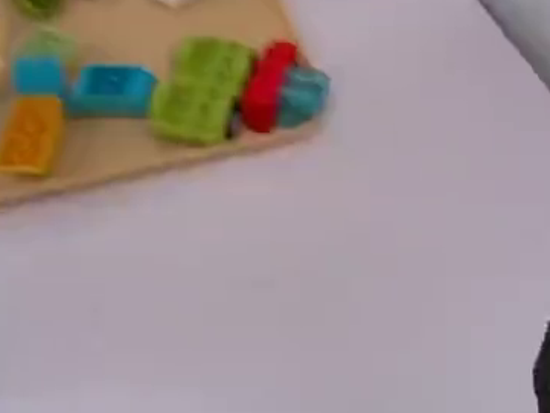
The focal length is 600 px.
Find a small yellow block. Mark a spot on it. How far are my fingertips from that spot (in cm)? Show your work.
Where the fingertips would meet: pixel (257, 357), depth ≈ 9.5 cm
Small yellow block: pixel (29, 145), depth ≈ 39.6 cm
Forward = object depth − fingertip depth = 39.6 − 9.5 = 30.1 cm
Right of the fingertips ≈ -14.9 cm
Down from the fingertips ≈ -3.0 cm
Total distance = √(forward² + right² + down²) = √(30.1² + (-14.9)² + (-3.0)²) = 33.7 cm
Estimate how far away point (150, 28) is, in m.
0.50
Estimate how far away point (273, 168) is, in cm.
40.8
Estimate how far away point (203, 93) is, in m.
0.42
